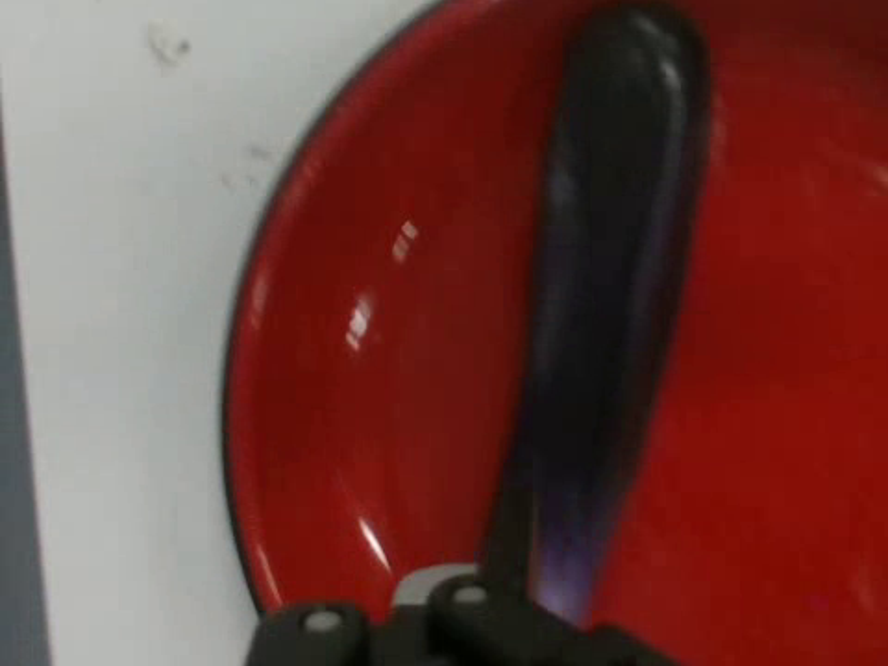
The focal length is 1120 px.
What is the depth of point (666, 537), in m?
0.319
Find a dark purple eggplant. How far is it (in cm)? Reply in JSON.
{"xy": [602, 296], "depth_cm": 29.4}
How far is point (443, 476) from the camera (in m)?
0.317
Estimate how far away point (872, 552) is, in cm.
31.2
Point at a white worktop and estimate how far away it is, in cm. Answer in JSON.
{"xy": [130, 241], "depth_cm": 32.6}
